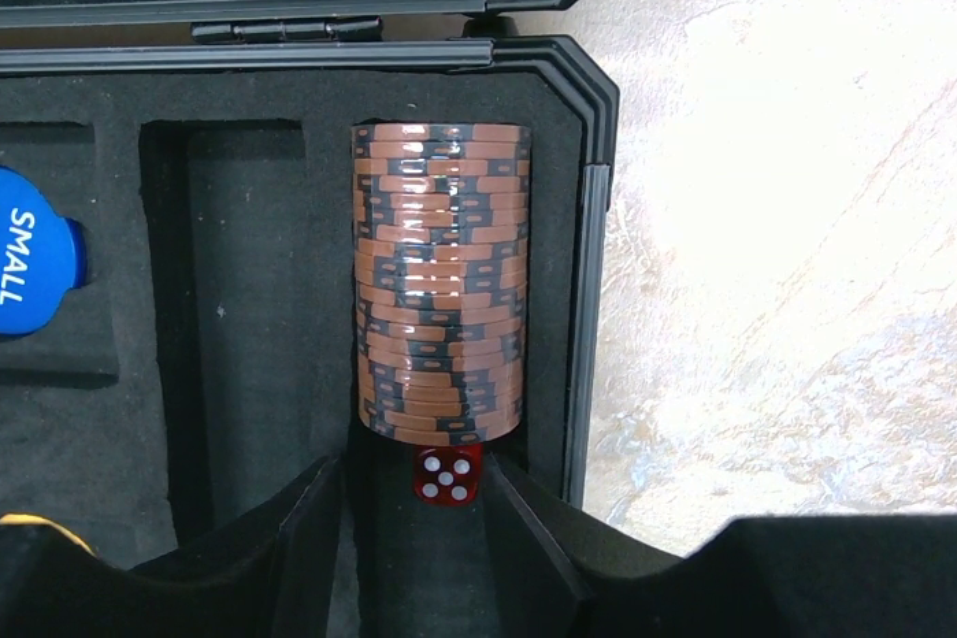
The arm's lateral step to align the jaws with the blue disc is 117 mm to the left.
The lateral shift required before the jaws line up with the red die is 9 mm to the right.
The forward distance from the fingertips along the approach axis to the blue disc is 57 mm.
